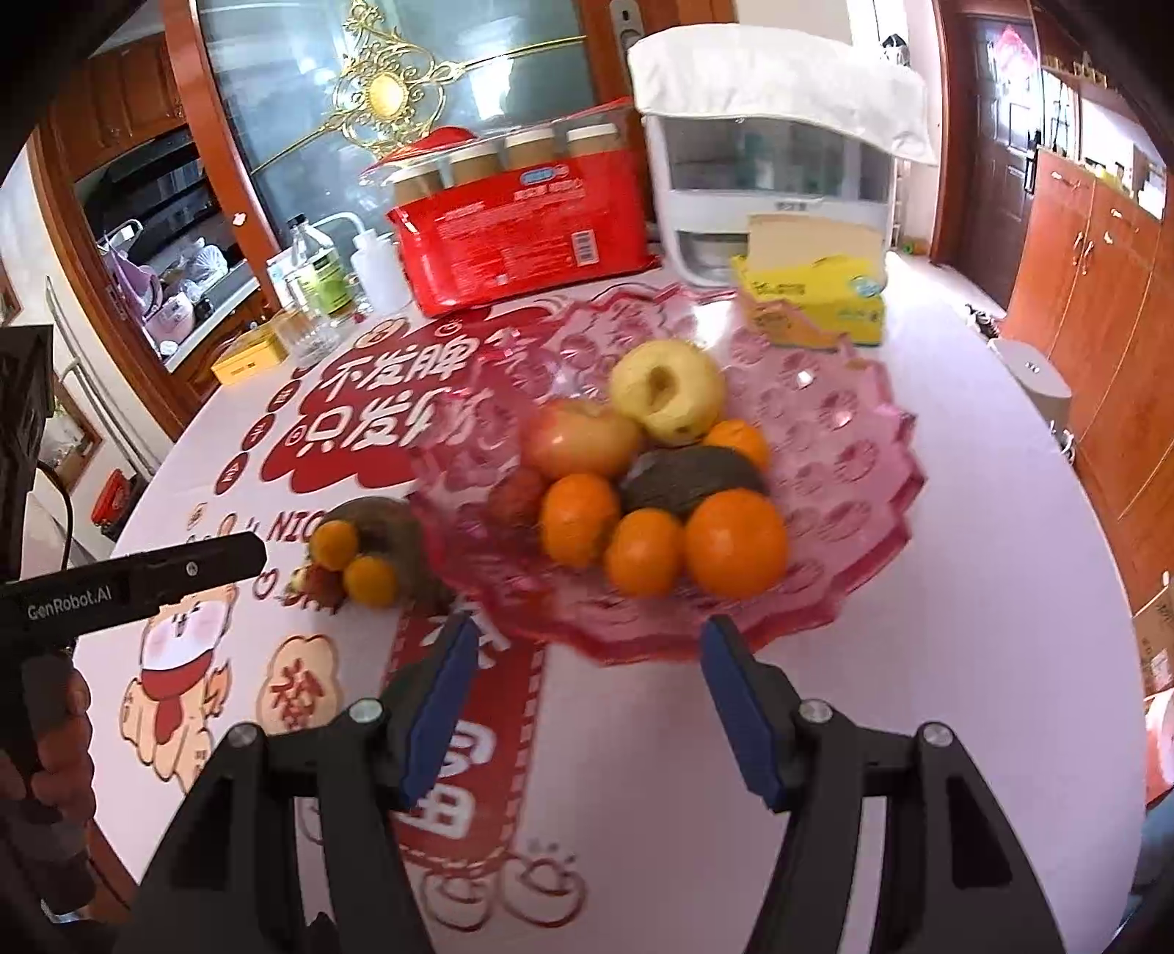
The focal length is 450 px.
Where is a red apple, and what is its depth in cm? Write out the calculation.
Pixel: (572, 435)
Edge pixels: (521, 439), (643, 439)
Size in pixels = 643 - 521 = 122 px
True size: about 6.8 cm
Distance = focal length * true size / size in pixels = 450 * 6.8 / 122 = 25.1 cm
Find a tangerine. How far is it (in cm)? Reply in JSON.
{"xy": [735, 538], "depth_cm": 16.8}
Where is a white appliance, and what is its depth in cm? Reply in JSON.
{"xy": [731, 130], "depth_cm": 28.8}
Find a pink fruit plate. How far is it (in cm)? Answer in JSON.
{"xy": [845, 478], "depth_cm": 20.9}
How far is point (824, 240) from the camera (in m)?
0.310
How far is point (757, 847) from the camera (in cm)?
14.6
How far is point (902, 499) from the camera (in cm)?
16.3
